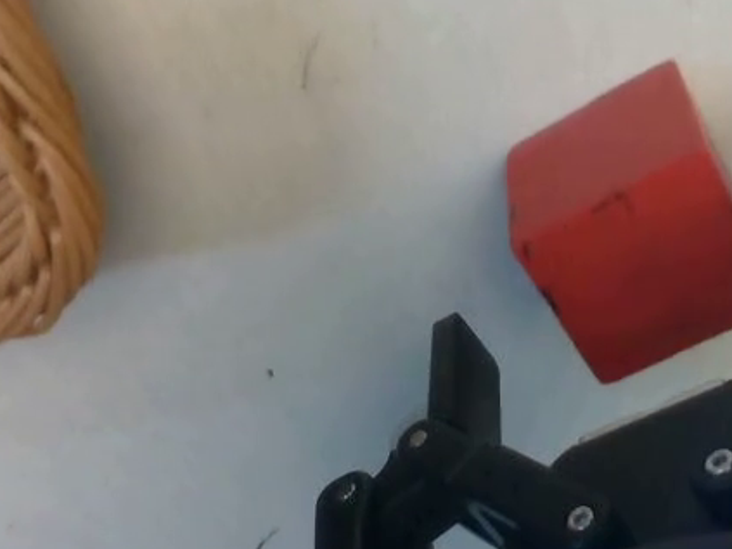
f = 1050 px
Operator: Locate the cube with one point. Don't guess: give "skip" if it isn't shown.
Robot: <627, 206>
